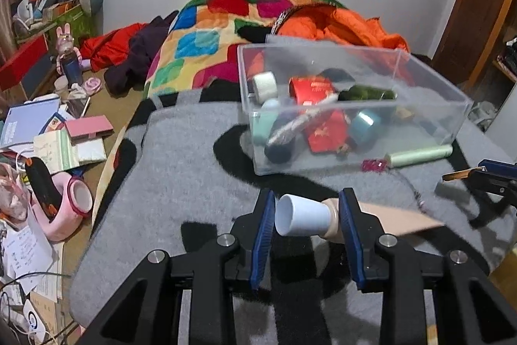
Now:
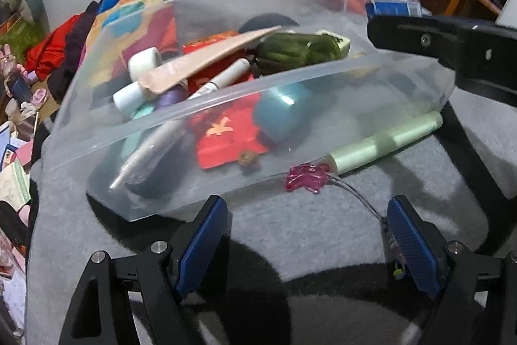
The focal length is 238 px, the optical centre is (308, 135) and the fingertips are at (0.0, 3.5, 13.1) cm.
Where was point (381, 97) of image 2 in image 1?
[414, 132]
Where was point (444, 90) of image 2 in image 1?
[453, 132]
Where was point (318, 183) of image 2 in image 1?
[380, 169]
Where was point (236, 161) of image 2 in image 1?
[334, 150]
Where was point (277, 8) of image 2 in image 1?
[342, 66]
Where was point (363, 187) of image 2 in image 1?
[405, 175]
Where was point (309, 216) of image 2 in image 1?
[376, 185]
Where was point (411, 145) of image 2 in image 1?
[432, 161]
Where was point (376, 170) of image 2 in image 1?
[411, 169]
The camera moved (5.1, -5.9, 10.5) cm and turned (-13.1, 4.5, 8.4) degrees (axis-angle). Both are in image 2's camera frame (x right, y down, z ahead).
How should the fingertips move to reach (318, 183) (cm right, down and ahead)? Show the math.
In image 1: (380, 169)
Lens distortion: small
Without the rotation = (380, 169) rotated by (13.1, -4.5, -8.4) degrees = (360, 105)
Disparity in y = 105 - 183 = -78 px
Pixels from centre = 105 - 135 = -30 px
Depth = (focal length · move down - pixels from centre · move ahead) / disparity = (238 · (-5.9) - (-30) · 10.5) / (-78) = (-1404.2 - (-315)) / (-78) = -1089.2 / (-78) = 14.0 cm
Right of the camera = (x - centre x) · depth / focal length = (318 - 308) · 14.0 / 238 = 0.6 cm
Down from the camera = (y - centre y) · depth / focal length = (183 - 135) · 14.0 / 238 = 2.8 cm
From the fingertips = (right, down, depth) - fingertips = (0.6, 2.8, 14.0) - (0.0, 3.5, 13.1) = (0.6, -0.7, 0.9) cm
Is that point where the fingertips would close? maybe
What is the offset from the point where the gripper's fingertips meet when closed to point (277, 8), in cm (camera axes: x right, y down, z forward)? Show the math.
In image 1: (342, 66)
Lens distortion: too large to triangulate
Depth by eye ≈ 20.9 cm
Right of the camera ≈ -3.0 cm
Down from the camera ≈ -12.4 cm
From the fingertips = (right, down, depth) - fingertips = (-3.0, -12.4, 20.9) - (0.0, 3.5, 13.1) = (-3.0, -15.9, 7.8) cm
Is that point where the fingertips would close? no
